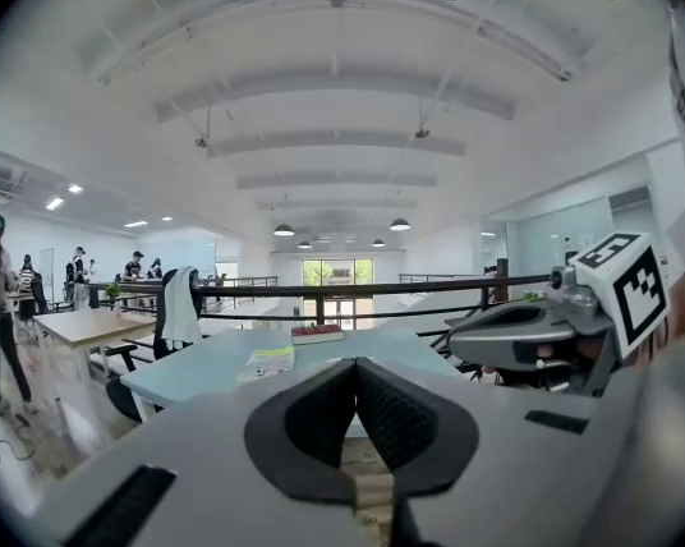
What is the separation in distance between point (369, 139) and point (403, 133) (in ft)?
2.248

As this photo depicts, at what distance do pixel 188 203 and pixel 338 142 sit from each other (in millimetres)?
3229

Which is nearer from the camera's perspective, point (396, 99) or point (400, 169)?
point (396, 99)

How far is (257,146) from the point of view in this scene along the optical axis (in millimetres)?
3325

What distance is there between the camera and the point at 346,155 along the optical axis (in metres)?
3.980

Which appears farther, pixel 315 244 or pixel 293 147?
pixel 315 244

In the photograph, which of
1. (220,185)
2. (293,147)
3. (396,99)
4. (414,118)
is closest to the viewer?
(396,99)

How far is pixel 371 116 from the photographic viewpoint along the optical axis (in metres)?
2.810

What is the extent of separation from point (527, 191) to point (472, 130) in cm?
162.7

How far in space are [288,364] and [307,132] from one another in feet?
13.328

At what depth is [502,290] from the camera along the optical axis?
2.717m

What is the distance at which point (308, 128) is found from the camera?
313.2 centimetres

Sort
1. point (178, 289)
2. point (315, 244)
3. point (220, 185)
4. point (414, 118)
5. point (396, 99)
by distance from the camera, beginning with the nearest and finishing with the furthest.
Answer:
point (178, 289) < point (396, 99) < point (414, 118) < point (220, 185) < point (315, 244)

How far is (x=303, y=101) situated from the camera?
95.78 inches

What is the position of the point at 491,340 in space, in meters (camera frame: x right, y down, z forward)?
(0.119, 0.055, 0.125)

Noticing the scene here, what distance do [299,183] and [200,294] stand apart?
447.2cm

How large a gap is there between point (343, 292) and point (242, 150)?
3.888 m

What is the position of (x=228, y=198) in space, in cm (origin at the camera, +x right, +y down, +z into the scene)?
(-302.2, -194.0, 449.0)

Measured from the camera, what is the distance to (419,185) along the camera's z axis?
4.778 metres

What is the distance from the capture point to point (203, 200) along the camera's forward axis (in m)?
3.614

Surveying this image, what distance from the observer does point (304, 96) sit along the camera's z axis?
232.9 centimetres

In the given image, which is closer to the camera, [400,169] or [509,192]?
[509,192]

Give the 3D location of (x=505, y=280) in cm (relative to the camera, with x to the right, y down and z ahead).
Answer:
(149.1, 7.3, 142.8)
